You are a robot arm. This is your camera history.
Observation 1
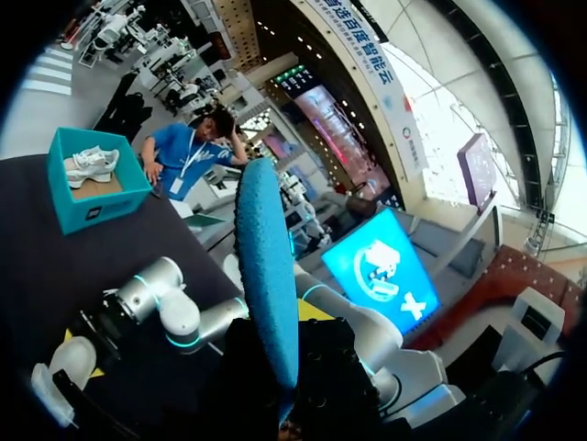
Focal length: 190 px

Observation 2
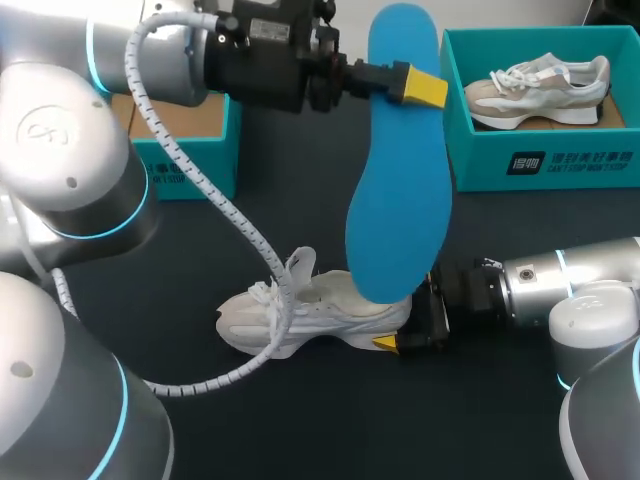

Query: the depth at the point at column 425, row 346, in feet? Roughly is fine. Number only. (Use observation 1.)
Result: 5
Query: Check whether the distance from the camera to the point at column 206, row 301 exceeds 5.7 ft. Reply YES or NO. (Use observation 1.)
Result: NO
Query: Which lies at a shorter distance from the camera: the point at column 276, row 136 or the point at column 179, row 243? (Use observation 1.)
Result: point at column 179, row 243
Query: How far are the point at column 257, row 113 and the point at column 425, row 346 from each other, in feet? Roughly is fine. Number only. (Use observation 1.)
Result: 23
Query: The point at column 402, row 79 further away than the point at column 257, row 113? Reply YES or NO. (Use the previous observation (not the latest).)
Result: NO
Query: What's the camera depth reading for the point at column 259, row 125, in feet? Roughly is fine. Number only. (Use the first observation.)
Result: 18
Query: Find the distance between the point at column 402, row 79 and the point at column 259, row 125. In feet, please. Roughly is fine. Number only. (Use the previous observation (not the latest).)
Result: 16
